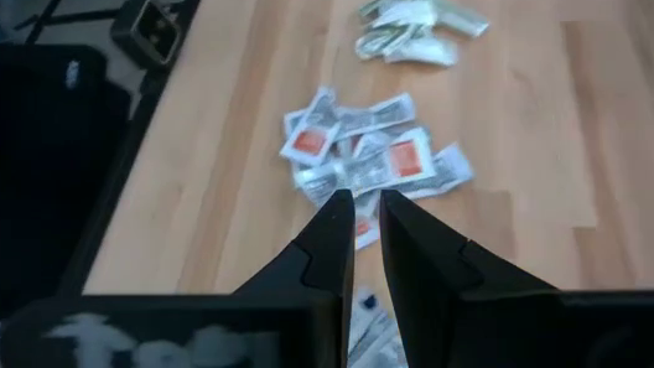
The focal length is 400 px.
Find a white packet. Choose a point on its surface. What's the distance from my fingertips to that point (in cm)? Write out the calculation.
Where the fingertips would meet: pixel (375, 209), depth ≈ 10.9 cm
White packet: pixel (309, 143), depth ≈ 28.0 cm
Ahead = object depth − fingertip depth = 28.0 − 10.9 = 17.1 cm
Right of the fingertips ≈ -2.9 cm
Down from the fingertips ≈ -1.7 cm
Straight-line distance = √(ahead² + right² + down²) = √(17.1² + (-2.9)² + (-1.7)²) = 17.4 cm
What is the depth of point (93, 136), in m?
0.724
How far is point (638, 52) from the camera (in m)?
0.265
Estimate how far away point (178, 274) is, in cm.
26.0
